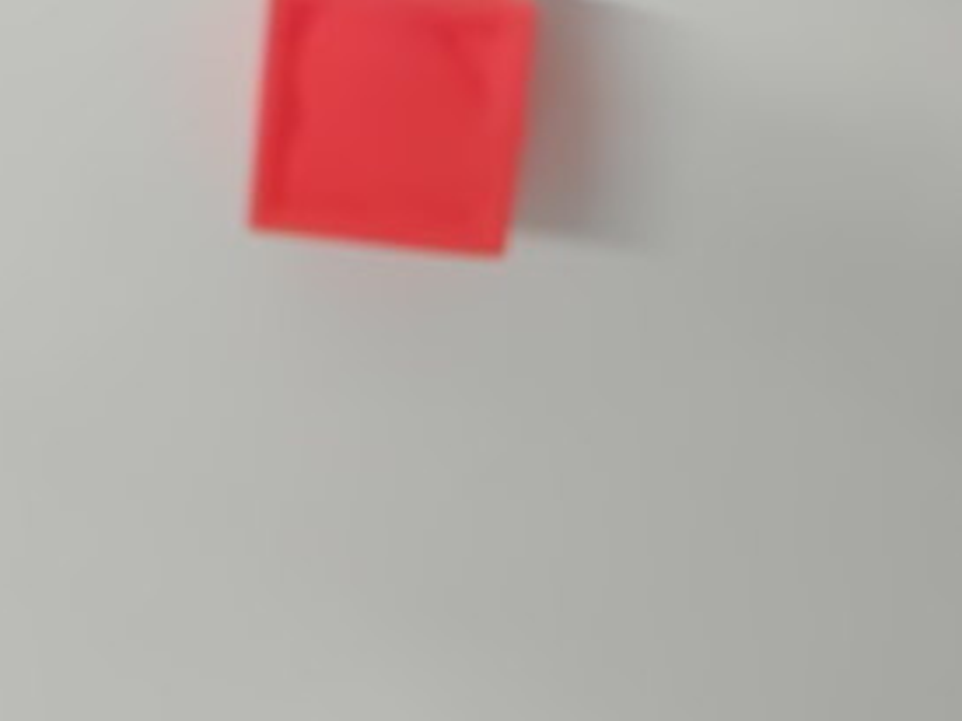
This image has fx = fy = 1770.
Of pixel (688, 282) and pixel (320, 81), pixel (688, 282) is lower.
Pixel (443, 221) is five centimetres above the table.
